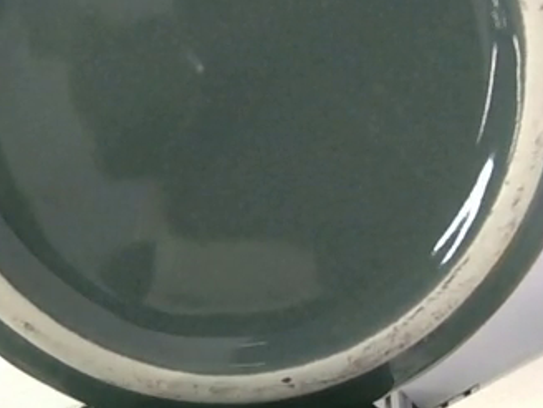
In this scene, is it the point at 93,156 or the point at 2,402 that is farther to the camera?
the point at 2,402

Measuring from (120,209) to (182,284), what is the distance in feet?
0.03

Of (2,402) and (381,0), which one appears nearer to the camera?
(381,0)

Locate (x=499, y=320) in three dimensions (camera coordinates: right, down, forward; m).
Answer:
(0.244, 0.126, 0.698)

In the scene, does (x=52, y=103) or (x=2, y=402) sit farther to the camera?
(x=2, y=402)

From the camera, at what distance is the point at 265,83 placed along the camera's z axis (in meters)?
0.07

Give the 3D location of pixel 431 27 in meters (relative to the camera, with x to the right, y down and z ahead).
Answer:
(0.016, -0.018, 0.067)

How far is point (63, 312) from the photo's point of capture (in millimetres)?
69

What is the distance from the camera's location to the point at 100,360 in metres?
0.07

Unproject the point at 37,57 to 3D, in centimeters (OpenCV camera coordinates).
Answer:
(-2.4, -1.5, 6.6)

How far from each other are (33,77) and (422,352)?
52 millimetres

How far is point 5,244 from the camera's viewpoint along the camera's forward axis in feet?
0.23

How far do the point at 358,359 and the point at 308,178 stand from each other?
21mm

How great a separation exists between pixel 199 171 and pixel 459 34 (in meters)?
0.03

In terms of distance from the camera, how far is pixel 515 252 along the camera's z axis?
72 mm

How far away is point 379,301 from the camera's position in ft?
0.23

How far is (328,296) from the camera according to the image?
7.1 cm

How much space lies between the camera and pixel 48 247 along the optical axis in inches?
2.74

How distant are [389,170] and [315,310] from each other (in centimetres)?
1.7

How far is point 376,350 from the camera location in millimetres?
71
